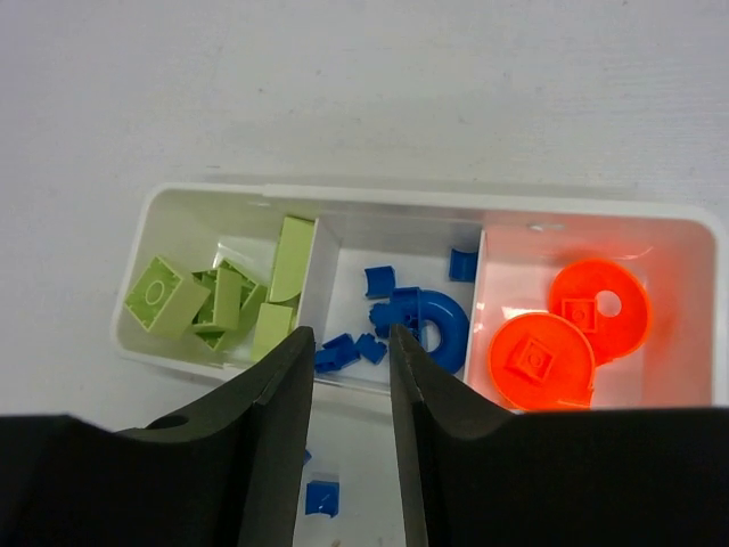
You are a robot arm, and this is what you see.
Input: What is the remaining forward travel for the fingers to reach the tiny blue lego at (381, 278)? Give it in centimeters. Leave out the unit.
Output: 8.1
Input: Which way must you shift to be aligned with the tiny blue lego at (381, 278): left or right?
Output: right
